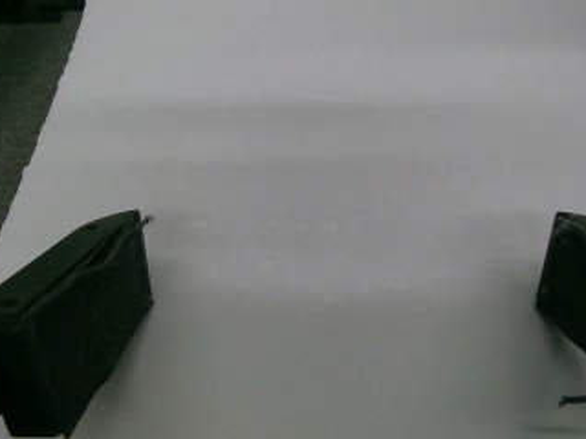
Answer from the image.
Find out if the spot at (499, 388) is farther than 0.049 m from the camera yes
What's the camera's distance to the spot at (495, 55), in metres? The spot at (495, 55) is at a depth of 0.127 m.
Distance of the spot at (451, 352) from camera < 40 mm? no
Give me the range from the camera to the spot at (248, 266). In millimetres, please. Looking through the camera, the spot at (248, 266) is about 101 mm away.
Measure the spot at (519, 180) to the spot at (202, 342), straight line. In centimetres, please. Measured point to point, the spot at (519, 180) and the spot at (202, 342) are 9.4 cm apart.
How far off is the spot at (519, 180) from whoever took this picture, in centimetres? In this image, the depth of the spot at (519, 180) is roughly 10.8 cm.
